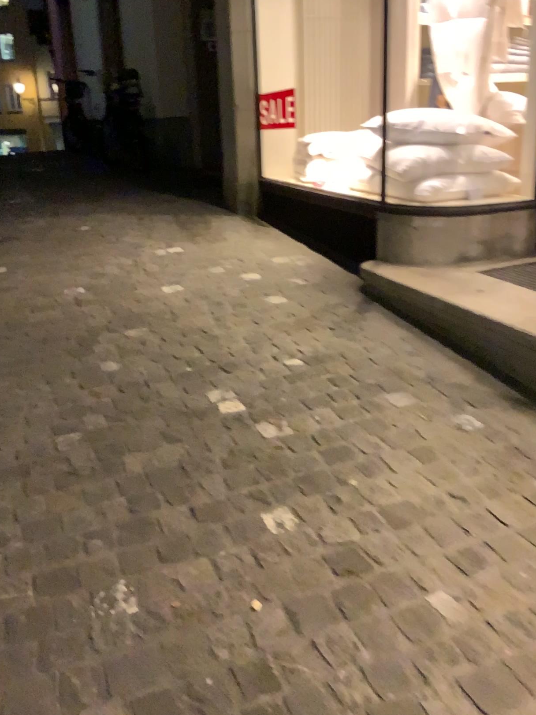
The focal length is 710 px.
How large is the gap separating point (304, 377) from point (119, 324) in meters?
1.04

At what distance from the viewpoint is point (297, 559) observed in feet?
5.88

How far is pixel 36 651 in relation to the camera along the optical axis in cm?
154

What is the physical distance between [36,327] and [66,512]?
1530mm

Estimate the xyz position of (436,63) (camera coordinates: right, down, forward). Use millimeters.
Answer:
(1037, -1810, 4321)

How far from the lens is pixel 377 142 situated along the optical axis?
410cm

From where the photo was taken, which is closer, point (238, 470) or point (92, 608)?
point (92, 608)

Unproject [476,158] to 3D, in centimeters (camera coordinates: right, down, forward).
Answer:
(107, -102, 363)

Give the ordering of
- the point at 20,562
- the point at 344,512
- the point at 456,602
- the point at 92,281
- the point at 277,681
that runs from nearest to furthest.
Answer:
the point at 277,681 < the point at 456,602 < the point at 20,562 < the point at 344,512 < the point at 92,281

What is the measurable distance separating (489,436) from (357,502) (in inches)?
22.8

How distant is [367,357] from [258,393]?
1.74 feet

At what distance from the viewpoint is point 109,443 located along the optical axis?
2.32 m

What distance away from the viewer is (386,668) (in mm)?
1474

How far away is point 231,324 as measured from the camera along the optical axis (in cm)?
327

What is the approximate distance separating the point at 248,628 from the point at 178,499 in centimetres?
53

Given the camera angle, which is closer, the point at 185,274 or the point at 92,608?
the point at 92,608

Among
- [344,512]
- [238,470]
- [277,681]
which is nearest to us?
[277,681]

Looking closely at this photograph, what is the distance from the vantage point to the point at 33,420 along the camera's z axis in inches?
97.2

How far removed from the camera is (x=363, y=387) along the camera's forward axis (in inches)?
104

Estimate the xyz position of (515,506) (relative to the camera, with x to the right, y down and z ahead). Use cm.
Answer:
(68, 41, 196)

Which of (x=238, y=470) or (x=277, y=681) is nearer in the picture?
(x=277, y=681)

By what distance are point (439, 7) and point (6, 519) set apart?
382 cm

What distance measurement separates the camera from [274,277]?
3925 millimetres
